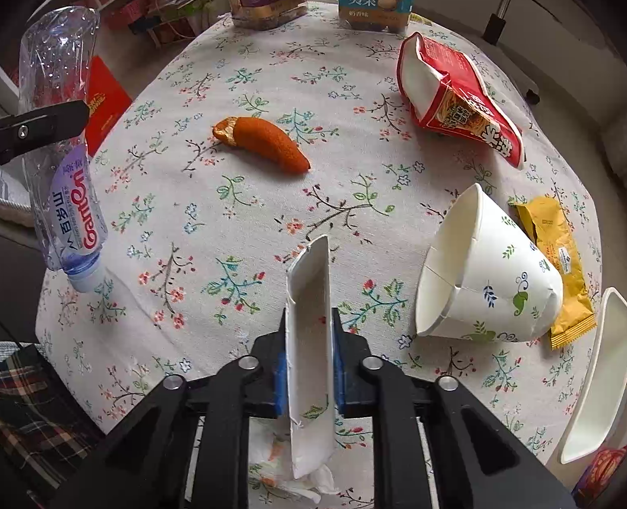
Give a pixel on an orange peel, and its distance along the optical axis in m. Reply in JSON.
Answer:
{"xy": [264, 144], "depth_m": 0.158}

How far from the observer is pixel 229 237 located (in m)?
0.158

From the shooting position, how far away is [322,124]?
178 millimetres

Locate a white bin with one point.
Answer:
(597, 379)

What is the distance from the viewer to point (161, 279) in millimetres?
152

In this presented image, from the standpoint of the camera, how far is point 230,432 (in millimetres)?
48

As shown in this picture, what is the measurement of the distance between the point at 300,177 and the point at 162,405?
0.155m

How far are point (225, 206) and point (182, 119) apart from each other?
124 mm

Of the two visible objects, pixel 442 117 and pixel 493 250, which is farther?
pixel 442 117

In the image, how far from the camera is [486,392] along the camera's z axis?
0.399 feet

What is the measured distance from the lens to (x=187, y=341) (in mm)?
142

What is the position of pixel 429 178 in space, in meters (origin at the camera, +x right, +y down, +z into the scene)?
(0.085, -0.056, 0.163)

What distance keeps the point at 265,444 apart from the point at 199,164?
0.200 m

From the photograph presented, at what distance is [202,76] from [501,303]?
1.117 feet

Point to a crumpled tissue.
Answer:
(280, 471)

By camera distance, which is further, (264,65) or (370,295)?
(264,65)

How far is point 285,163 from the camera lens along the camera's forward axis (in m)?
0.160

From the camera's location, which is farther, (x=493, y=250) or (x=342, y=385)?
(x=493, y=250)

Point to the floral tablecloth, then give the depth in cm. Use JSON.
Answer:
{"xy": [232, 234], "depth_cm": 15.9}

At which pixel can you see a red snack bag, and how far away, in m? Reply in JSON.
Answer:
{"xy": [452, 102], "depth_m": 0.117}

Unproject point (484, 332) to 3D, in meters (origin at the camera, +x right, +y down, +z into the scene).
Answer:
(0.089, 0.041, 0.102)

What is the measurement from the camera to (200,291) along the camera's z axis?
15.0cm

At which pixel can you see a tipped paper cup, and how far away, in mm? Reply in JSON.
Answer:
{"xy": [488, 282], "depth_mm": 93}
